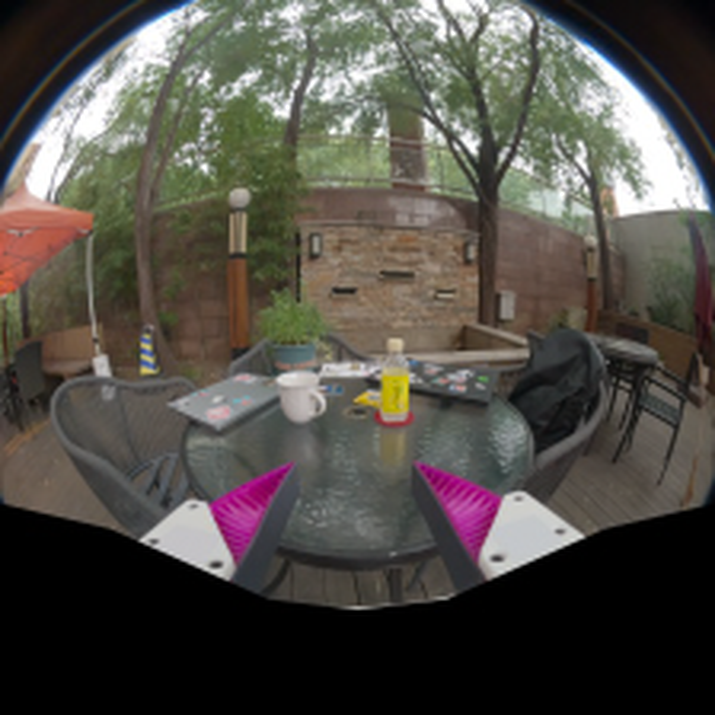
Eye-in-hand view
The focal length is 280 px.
quick q: the spot at pixel [563, 193] farther from cam than the spot at pixel [234, 311]?

yep

How far off is the spot at pixel [161, 323] from whoever took this picture in meters? Use a full sentence.

In this image, the depth of the spot at pixel [161, 323] is roughly 3.13 metres.

What's the z-distance of the spot at pixel [381, 269] from the camera in meters? Use a full sentence.

In camera coordinates, the spot at pixel [381, 269] has a depth of 3.65 metres.

